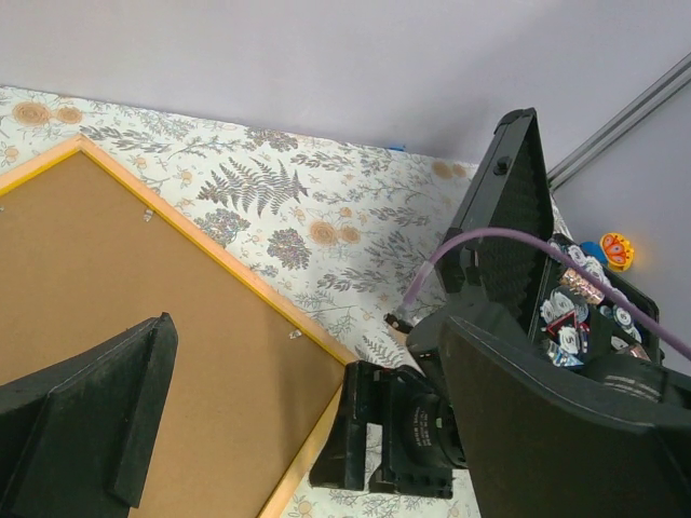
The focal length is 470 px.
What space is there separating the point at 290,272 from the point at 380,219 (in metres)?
0.18

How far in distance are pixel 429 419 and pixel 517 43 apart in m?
0.54

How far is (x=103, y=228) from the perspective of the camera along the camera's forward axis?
1.630 ft

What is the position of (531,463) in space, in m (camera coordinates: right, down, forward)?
(0.035, 0.039, 0.090)

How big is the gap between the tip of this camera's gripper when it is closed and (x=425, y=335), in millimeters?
182

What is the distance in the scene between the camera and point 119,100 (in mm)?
592

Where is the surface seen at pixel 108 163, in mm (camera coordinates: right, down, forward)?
(-284, -114, 536)

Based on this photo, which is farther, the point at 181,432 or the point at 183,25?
the point at 183,25

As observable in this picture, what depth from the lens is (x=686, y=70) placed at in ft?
2.49

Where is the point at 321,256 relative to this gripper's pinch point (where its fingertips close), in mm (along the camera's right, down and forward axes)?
(-20, -24, 458)

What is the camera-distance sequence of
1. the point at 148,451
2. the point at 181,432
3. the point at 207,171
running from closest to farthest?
the point at 148,451 → the point at 181,432 → the point at 207,171

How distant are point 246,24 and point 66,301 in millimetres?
372

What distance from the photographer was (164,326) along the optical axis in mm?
136

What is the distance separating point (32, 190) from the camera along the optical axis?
484 mm

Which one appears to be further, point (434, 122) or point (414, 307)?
point (434, 122)

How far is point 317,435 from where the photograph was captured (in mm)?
478

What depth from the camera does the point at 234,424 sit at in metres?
0.45

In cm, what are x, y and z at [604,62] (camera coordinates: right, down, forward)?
(38.8, -29.7, 72.5)

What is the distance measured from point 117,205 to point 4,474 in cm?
51.2

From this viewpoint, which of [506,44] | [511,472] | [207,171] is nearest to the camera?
[511,472]

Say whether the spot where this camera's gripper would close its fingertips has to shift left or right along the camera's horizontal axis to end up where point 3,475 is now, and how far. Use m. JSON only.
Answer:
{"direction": "left", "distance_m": 0.037}

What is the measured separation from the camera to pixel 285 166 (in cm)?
66.3

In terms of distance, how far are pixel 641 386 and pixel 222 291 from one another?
397mm

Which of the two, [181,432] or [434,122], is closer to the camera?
[181,432]

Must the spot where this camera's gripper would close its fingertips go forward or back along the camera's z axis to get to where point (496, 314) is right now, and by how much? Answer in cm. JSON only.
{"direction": "forward", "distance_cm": 14.8}

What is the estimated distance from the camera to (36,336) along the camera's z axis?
415 mm

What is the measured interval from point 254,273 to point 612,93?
2.187 feet
